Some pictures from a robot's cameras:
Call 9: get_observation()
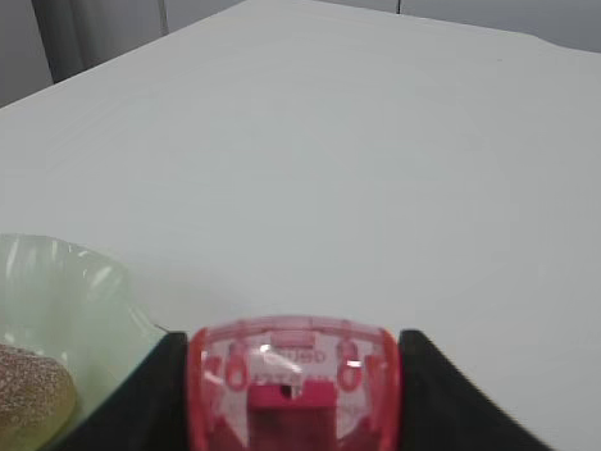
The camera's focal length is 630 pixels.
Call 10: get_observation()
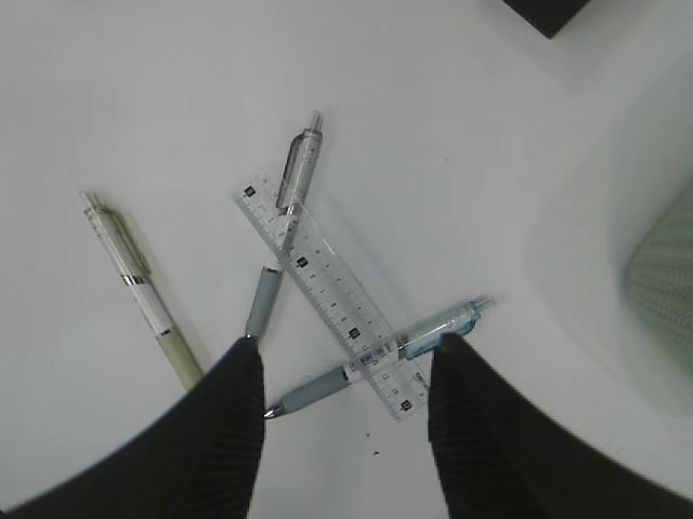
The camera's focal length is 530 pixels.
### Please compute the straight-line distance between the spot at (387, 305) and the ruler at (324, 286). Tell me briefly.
Approximately 1.5 inches.

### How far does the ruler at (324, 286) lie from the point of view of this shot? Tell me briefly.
Maybe 12.0 inches.

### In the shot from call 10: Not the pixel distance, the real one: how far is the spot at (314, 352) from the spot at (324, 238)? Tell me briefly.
I'd say 2.7 inches.

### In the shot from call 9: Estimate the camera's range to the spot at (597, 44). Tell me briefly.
The spot at (597, 44) sits about 31.7 inches away.

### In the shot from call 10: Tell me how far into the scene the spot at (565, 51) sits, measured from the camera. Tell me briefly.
That's 12.0 inches.

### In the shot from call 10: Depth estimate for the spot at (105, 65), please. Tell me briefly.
Around 12.4 inches.

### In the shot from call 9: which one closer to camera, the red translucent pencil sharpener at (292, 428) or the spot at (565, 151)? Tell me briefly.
The red translucent pencil sharpener at (292, 428), it seems.

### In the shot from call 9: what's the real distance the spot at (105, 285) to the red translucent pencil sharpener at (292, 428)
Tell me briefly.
About 10.4 inches.

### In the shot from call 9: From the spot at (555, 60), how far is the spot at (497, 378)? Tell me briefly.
~19.0 inches

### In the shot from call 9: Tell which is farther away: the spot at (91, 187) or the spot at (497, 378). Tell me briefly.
The spot at (91, 187), it's more distant.

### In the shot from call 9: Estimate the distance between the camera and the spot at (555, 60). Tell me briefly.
The spot at (555, 60) sits about 27.6 inches away.

